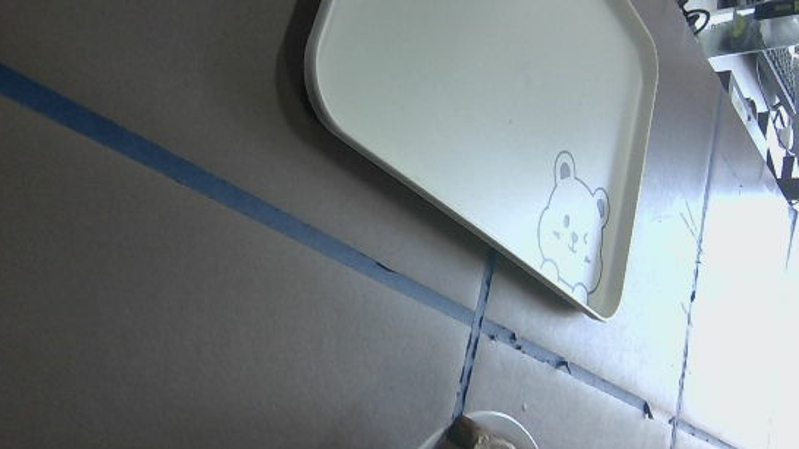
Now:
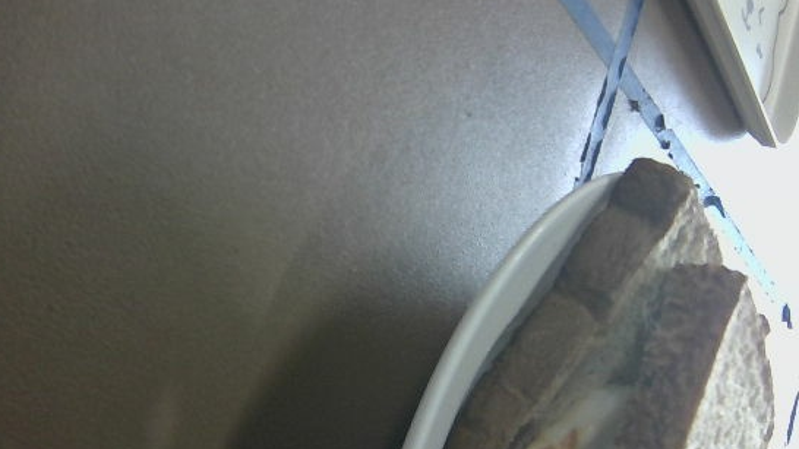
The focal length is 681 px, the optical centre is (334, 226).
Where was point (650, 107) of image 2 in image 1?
[504, 333]
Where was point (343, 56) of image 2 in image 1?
[314, 389]
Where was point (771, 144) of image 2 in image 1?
[599, 319]
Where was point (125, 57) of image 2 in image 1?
[228, 429]
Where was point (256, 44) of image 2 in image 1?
[277, 401]
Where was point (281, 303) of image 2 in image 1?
out of view
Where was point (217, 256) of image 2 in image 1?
out of view
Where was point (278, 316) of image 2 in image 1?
out of view
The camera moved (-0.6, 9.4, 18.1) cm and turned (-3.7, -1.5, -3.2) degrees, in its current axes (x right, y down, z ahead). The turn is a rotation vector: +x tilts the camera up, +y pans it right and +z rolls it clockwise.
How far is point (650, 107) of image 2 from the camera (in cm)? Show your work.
Match in image 1: (504, 333)
Lens distortion: small
Without the rotation = (504, 333) rotated by (3.7, 1.5, 3.2) degrees = (517, 299)
Disparity in y = 299 - 107 = 192 px
Pixels from centre = 299 - 226 = 73 px
Depth = (focal length * move down - pixels from centre * move ahead) / disparity = (681 * 9.4 - 73 * 18.1) / 192 = (6401.4 - 1321.3) / 192 = 5080.1 / 192 = 26.5 cm
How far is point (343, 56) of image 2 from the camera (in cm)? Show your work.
Match in image 1: (314, 389)
Lens distortion: small
Without the rotation = (314, 389) rotated by (3.7, 1.5, 3.2) degrees = (324, 342)
Disparity in y = 342 - 56 = 286 px
Pixels from centre = 342 - 226 = 116 px
Depth = (focal length * move down - pixels from centre * move ahead) / disparity = (681 * 9.4 - 116 * 18.1) / 286 = (6401.4 - 2099.6) / 286 = 4301.8 / 286 = 15.0 cm
